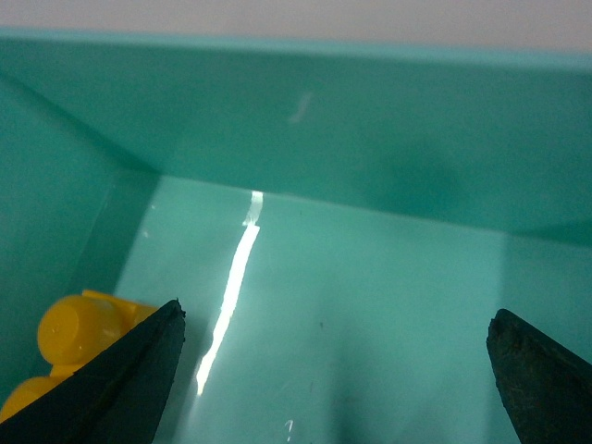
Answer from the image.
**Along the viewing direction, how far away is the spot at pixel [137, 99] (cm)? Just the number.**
15.4

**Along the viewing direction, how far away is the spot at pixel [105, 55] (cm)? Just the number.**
13.1

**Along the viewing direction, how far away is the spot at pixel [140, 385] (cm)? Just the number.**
7.7

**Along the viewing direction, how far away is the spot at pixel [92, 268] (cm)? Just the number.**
21.9

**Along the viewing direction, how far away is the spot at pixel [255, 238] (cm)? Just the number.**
20.3

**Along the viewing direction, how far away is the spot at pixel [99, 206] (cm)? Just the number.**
22.4

